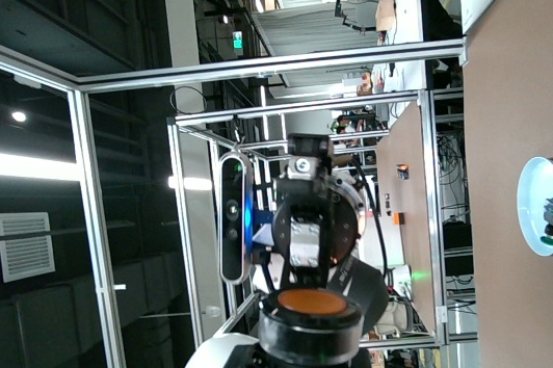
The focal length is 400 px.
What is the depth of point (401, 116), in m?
2.544
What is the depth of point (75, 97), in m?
1.236
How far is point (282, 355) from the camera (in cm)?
12.2
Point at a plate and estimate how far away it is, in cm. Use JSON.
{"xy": [543, 180], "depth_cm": 74.9}
